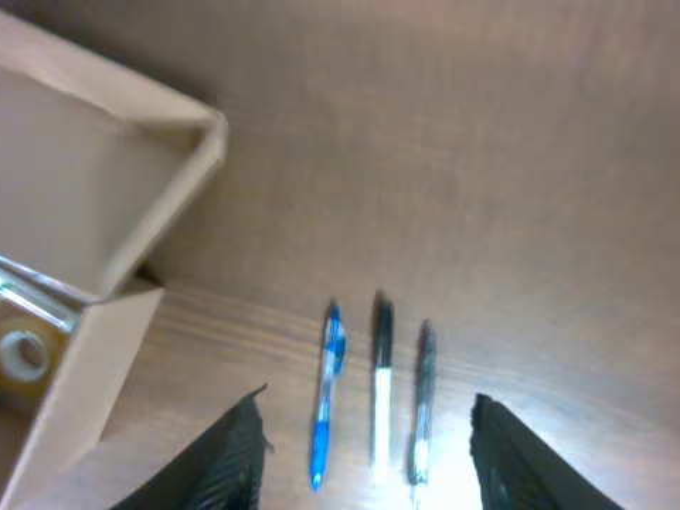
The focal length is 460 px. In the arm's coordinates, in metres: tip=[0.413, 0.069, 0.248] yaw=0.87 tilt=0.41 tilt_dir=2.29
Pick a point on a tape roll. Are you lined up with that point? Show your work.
Tape roll: pixel (24, 342)
Going straight down, the gripper lands at: (350, 289)
Gap right in the picture ≈ -0.243 m
Gap up in the picture ≈ -0.038 m
Picture right, in the arm's axes = (cos(yaw), sin(yaw)) = (cos(0.87), sin(0.87)) = (0.645, 0.764)
Picture up, in the arm's axes = (-sin(yaw), cos(yaw)) = (-0.764, 0.645)
Move = gap right × picture right + gap up × picture up = -0.243 × (0.645, 0.764) + (-0.038) × (-0.764, 0.645) = (-0.128, -0.210) m
New position = tip + move = (0.413, 0.069) + (-0.128, -0.210) = (0.285, -0.141) m
Length of the move = √((-0.128)² + (-0.210)²) = 0.246 m
Lined up (within 0.02 m)? 0.246 ≥ 0.02, so no
